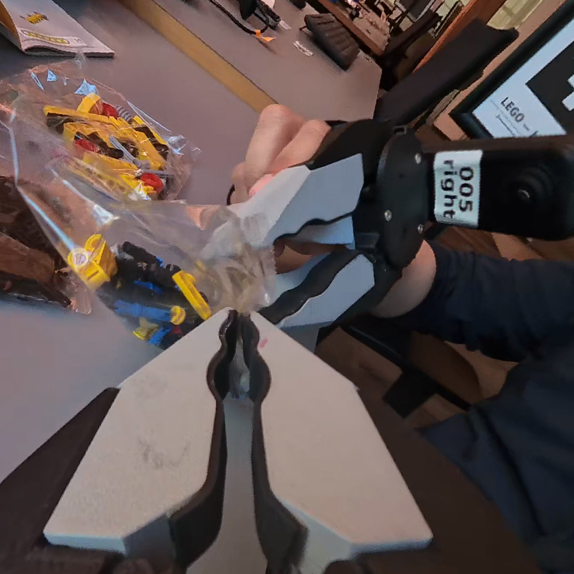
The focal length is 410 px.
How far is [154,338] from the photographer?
151mm

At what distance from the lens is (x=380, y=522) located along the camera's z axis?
2.49 inches

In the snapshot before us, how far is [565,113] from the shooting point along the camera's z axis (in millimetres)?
718

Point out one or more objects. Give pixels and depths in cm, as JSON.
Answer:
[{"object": "instruction booklet", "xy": [41, 19], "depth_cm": 40.2}]

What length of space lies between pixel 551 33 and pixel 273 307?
0.71 m

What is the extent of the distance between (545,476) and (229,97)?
21.38 inches

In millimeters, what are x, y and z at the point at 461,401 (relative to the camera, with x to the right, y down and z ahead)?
(214, 153, 523)

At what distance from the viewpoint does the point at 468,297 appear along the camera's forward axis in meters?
0.44

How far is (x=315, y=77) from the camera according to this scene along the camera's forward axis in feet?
2.85

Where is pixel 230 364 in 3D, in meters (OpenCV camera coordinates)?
(-0.020, 0.028, 0.133)

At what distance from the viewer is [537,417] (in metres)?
0.33

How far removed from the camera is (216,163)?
427mm

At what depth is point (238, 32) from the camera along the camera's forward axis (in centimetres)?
73.0
